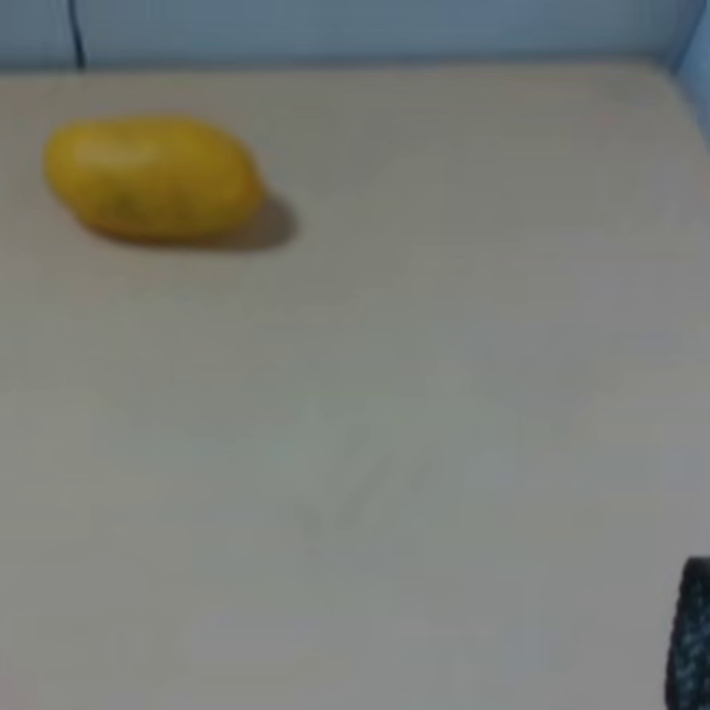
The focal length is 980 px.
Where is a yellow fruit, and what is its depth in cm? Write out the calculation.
Position in the image: (155, 179)
Opposite edges: (47, 179), (261, 179)
Size in pixels = 261 − 47 = 214 px
Physical size ≈ 11.4 cm
Distance = focal length × physical size / size in pixels = 980 × 11.4 / 214 = 52.2 cm
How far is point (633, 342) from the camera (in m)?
0.52
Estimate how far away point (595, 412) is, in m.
0.49
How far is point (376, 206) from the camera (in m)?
0.58
